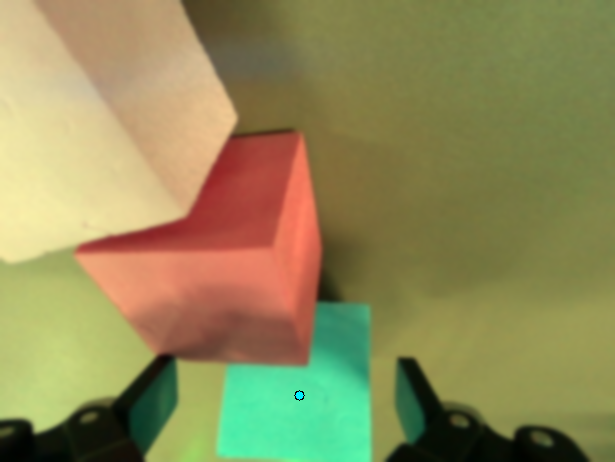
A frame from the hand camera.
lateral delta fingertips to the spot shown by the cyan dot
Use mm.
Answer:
Right 6 mm.
